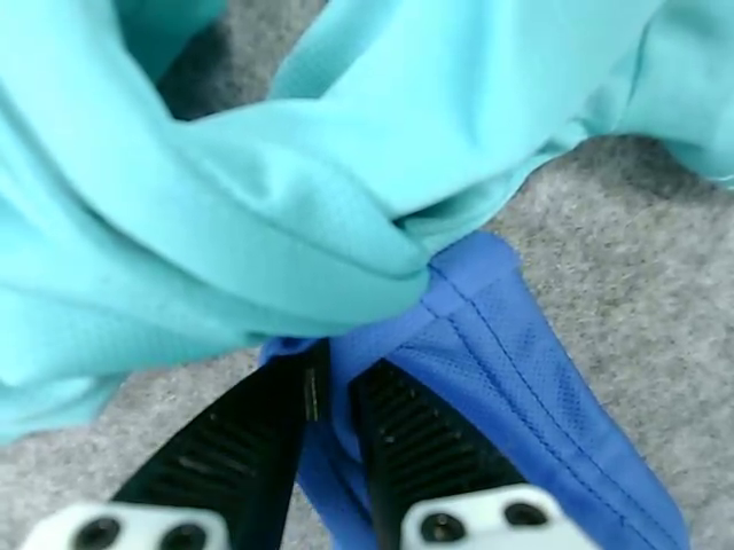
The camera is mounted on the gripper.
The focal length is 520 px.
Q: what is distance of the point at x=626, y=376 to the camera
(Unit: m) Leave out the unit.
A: 0.130
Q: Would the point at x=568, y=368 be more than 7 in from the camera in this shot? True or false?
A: False.
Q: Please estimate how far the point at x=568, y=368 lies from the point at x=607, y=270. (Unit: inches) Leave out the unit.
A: 1.0
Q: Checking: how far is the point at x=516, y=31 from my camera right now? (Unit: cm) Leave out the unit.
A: 6.8
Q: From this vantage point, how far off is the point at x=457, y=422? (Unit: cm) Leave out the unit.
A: 9.6
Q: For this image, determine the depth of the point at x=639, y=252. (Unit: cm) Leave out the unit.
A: 11.8
